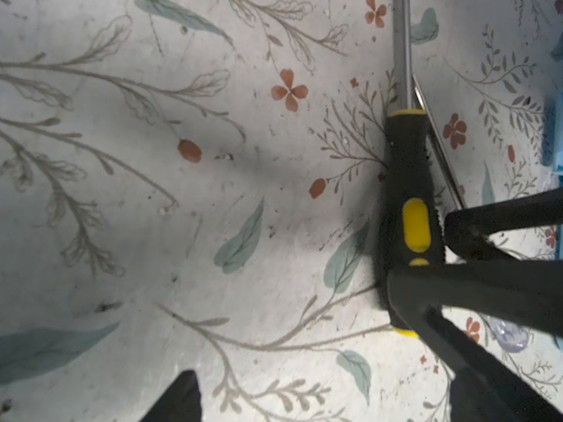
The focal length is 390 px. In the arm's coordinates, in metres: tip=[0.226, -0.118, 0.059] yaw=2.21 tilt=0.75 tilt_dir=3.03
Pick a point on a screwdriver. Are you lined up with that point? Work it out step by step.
Screwdriver: at (411, 245)
Spot straight below the gripper: (243, 333)
Gap right in the image ≈ 0.060 m
Gap up in the image ≈ 0.025 m
Image right, in the arm's axes = (cos(yaw), sin(yaw)) = (cos(2.21), sin(2.21)) = (-0.597, 0.803)
Image up, in the arm's axes = (-sin(yaw), cos(yaw)) = (-0.803, -0.597)
Move = gap right × image right + gap up × image up = 0.060 × (-0.597, 0.803) + 0.025 × (-0.803, -0.597) = (-0.056, 0.033) m
Target = tip + move = (0.226, -0.118) + (-0.056, 0.033) = (0.170, -0.085) m
Distance to move = √((-0.056)² + 0.033²) = 0.065 m
Lined up (within 0.02 m)? 0.065 ≥ 0.02, so no
